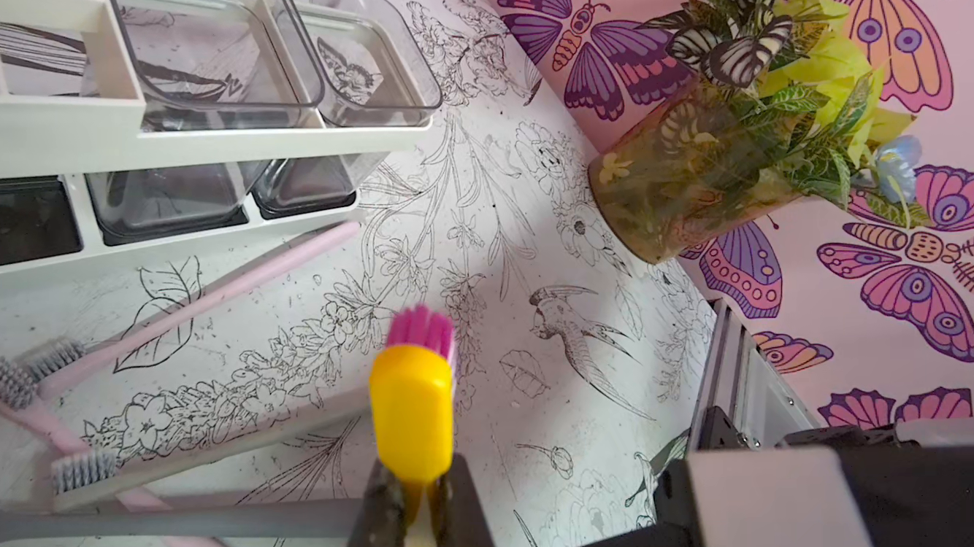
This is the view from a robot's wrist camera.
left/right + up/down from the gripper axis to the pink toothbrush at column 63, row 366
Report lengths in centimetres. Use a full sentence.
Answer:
Aligning the claw with the pink toothbrush at column 63, row 366 in the gripper's own frame takes 14.3 centimetres left and 5.4 centimetres down.
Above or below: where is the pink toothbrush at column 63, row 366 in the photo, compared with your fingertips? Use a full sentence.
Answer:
In the photo, the pink toothbrush at column 63, row 366 is above the fingertips.
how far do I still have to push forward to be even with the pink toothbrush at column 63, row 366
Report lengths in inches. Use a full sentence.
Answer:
Depth-wise, along the approach, the pink toothbrush at column 63, row 366 lies in front of the fingers by 3.4 inches.
